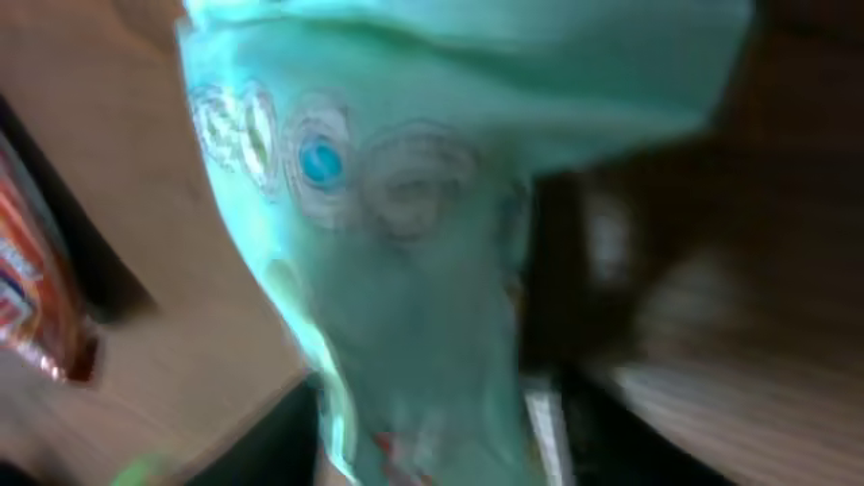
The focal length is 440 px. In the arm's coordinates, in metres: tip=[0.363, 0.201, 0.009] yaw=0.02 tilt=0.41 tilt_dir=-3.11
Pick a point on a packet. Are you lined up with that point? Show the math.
Packet: pixel (404, 270)
Where the gripper would land: (427, 401)
Error right in the image: about -0.002 m
Error up in the image: about 0.035 m
Image right, in the arm's axes = (cos(yaw), sin(yaw)) = (cos(0.02), sin(0.02)) = (1.000, 0.020)
Image up, in the arm's axes = (-sin(yaw), cos(yaw)) = (-0.020, 1.000)
Move = error right * image right + error up * image up = -0.002 * (1.000, 0.020) + 0.035 * (-0.020, 1.000) = (-0.003, 0.035) m
Goal = tip + move = (0.363, 0.201) + (-0.003, 0.035) = (0.360, 0.236) m
Distance to move = sqrt((-0.003)^2 + 0.035^2) = 0.035 m
Lined up (within 0.02 m)? 0.035 >= 0.02, so no
